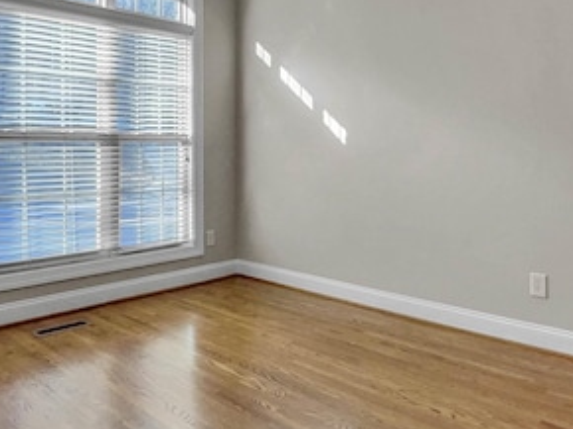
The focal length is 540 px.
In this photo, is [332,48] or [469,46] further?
[332,48]

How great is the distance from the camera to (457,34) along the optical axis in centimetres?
334

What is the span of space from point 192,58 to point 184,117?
0.53m

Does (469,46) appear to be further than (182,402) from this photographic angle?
Yes

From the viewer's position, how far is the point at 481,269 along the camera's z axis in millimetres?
3456

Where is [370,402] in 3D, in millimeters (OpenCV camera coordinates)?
(382, 819, 2634)

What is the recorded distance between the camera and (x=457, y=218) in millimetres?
3520

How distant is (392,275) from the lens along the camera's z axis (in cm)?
393

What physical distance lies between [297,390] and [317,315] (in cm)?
118

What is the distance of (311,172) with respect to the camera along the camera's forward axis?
4363mm

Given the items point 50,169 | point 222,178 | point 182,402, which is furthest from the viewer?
point 222,178

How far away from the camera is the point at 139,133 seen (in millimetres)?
4299

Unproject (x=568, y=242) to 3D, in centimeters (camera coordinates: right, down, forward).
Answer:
(157, 13, 308)

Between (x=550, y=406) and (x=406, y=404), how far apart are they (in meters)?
0.64

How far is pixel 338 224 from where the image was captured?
422 cm

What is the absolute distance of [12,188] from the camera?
11.9ft

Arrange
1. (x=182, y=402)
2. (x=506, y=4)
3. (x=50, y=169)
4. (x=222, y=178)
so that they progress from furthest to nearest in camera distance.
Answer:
(x=222, y=178) → (x=50, y=169) → (x=506, y=4) → (x=182, y=402)

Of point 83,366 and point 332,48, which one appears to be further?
point 332,48

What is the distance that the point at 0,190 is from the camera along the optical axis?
3.58 meters

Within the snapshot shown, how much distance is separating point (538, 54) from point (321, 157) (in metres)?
1.79

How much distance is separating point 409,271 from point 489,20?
5.74ft

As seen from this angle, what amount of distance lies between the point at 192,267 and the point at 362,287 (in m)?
1.51

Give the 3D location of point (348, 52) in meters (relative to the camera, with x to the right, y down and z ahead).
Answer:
(0.48, -1.26, 3.95)
